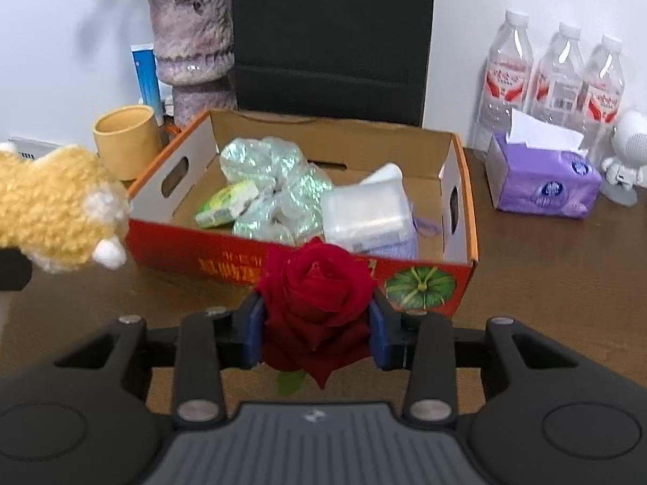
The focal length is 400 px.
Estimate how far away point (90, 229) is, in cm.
13.9
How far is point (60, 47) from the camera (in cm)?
75.0
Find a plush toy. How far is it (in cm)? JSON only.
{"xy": [57, 207], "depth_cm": 13.3}
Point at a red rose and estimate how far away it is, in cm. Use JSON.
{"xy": [314, 288], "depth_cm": 12.6}
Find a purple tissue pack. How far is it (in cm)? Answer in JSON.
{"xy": [529, 180], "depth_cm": 42.3}
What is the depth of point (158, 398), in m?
0.27
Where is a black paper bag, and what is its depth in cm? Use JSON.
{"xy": [332, 8], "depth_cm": 42.9}
